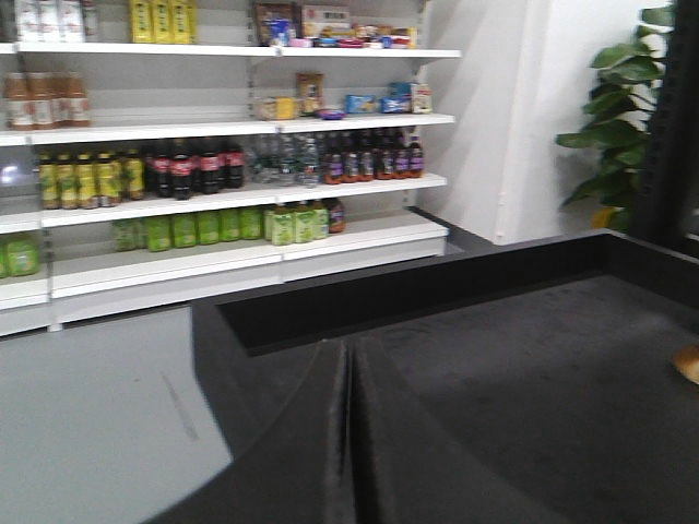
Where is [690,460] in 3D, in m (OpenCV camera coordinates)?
(0.335, 0.210, 0.528)

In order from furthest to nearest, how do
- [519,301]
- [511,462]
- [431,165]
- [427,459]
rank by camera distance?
[431,165]
[519,301]
[511,462]
[427,459]

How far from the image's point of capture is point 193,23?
2.114m

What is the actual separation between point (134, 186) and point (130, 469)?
1170mm

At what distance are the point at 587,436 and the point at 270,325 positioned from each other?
1.235ft

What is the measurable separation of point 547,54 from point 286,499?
2.549 m

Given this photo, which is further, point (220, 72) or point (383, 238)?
point (383, 238)

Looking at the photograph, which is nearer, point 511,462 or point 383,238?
point 511,462

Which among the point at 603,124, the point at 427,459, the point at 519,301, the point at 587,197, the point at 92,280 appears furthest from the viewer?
the point at 587,197

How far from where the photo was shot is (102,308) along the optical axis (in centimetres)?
211.3

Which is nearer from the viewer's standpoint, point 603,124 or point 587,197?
point 603,124

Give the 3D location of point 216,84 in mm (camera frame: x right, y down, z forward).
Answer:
(-577, -715, 2411)

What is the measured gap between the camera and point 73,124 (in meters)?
2.074

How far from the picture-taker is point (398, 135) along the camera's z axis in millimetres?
2682

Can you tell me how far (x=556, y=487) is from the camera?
19.38 inches

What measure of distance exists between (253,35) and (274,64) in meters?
0.159

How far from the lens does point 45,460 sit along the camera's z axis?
1.440 m

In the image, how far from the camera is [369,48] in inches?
90.93

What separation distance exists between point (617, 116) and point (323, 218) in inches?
55.44

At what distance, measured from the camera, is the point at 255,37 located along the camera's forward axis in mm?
2391

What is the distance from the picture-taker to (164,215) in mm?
2341

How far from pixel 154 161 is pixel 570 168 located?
6.189ft

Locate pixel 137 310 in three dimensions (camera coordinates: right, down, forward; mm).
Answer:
(-857, 268, 2224)
